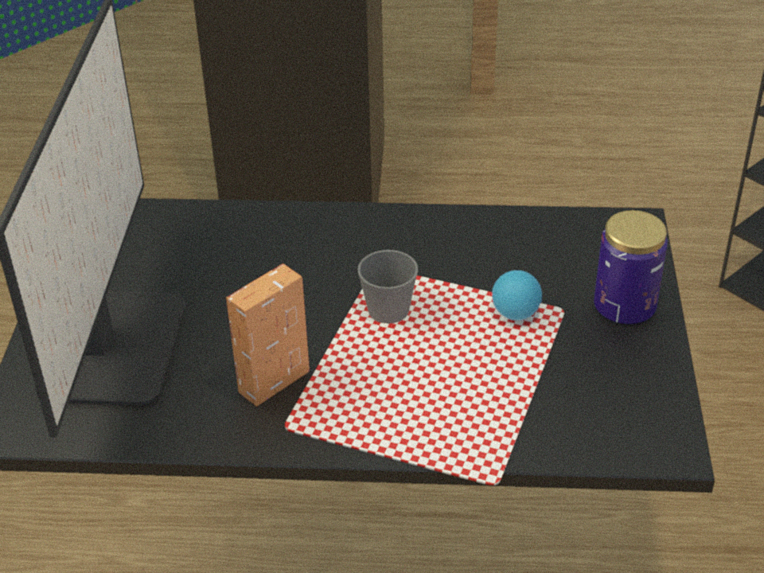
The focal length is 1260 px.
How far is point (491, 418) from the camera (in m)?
1.633
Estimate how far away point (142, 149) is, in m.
3.606
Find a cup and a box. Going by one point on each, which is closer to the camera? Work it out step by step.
Cup: pixel (387, 276), depth ~ 179.6 cm
Box: pixel (268, 333), depth ~ 160.4 cm
Compare the depths: 160.4 < 179.6
Closer: box
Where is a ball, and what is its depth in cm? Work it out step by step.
Pixel: (516, 295)
Edge pixels: (499, 312), (534, 277)
Span in the image = sqrt((534 - 499)**2 + (312 - 277)**2) = 49 px
Actual span ~ 6.8 cm
Distance from the camera = focal length * actual span / span in the image = 1260 * 6.8 / 49 = 174.9 cm
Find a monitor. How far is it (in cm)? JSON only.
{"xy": [83, 246], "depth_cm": 158.2}
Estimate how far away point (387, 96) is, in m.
3.795
